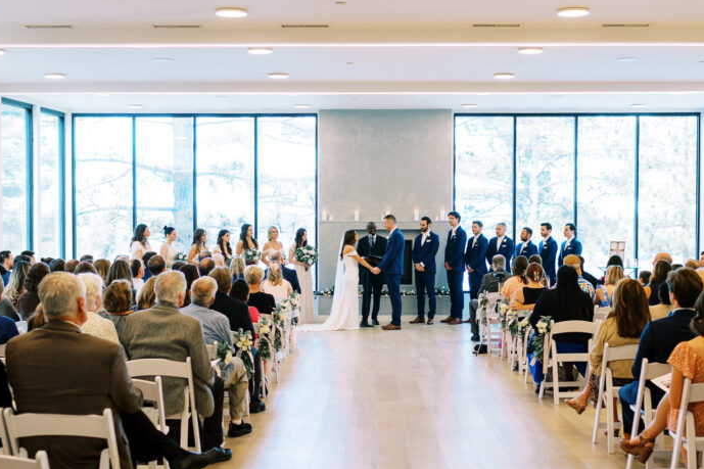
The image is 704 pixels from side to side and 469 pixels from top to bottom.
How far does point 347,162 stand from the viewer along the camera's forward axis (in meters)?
17.6

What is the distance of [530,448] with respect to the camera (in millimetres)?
6798

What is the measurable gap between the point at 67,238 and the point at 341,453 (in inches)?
510

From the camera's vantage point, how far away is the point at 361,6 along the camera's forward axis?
9168 mm

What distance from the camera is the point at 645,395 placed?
5790 millimetres

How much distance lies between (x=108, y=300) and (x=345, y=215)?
11775 mm

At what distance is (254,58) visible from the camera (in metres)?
12.0

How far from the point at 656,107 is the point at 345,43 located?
361 inches

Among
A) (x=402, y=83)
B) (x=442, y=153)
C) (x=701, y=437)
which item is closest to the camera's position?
(x=701, y=437)

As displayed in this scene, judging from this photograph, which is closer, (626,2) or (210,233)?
(626,2)

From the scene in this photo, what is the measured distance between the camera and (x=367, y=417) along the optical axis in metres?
7.90

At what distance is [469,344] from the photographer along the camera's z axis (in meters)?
13.2

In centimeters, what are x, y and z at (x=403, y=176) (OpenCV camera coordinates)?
(97, -110, 1764)

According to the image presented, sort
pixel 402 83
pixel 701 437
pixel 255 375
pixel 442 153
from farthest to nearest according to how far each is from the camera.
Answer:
1. pixel 442 153
2. pixel 402 83
3. pixel 255 375
4. pixel 701 437

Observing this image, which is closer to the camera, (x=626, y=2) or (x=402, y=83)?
(x=626, y=2)

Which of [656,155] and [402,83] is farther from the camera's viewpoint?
[656,155]

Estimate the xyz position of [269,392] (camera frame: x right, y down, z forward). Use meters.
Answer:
(-0.82, 1.58, 9.21)

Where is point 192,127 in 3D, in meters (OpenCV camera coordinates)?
(-3.13, -2.10, 18.44)

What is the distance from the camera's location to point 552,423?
25.2ft

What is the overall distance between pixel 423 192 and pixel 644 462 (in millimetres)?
12214

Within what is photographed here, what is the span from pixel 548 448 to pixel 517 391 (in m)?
2.39

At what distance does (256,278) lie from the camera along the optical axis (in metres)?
9.26

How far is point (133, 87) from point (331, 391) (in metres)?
7.07
